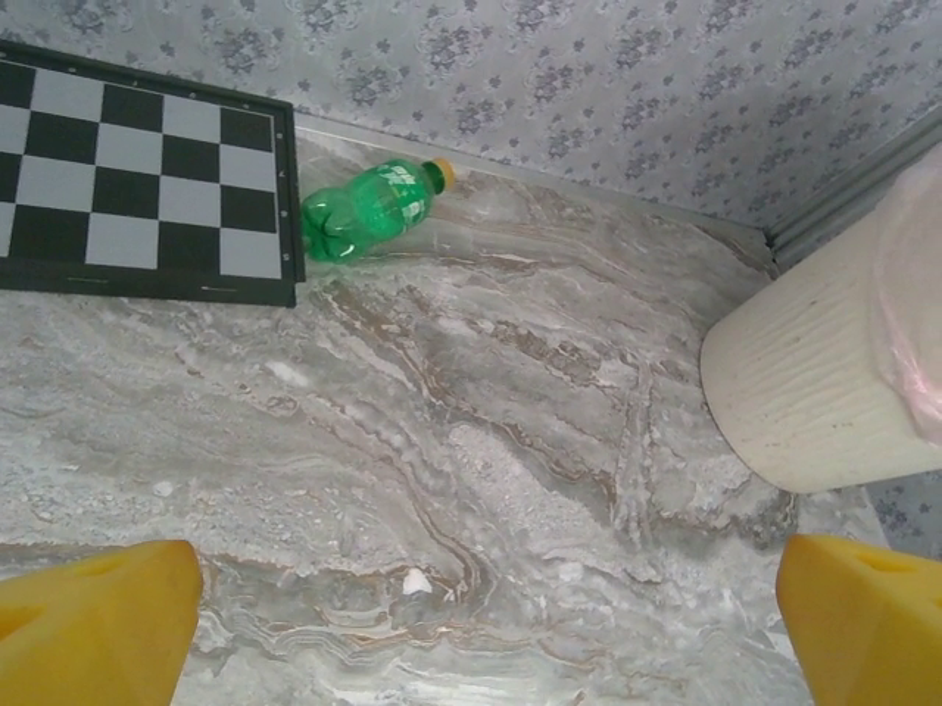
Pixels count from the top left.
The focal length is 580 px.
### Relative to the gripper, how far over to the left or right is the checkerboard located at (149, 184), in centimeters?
Left 23.9 centimeters.

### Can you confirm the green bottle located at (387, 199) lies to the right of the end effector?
No.

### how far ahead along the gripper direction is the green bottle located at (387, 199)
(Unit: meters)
0.414 meters.

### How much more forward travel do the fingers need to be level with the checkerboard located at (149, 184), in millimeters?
347 millimeters.

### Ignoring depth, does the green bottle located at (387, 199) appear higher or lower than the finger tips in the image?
Higher.

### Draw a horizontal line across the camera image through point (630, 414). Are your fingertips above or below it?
Below.

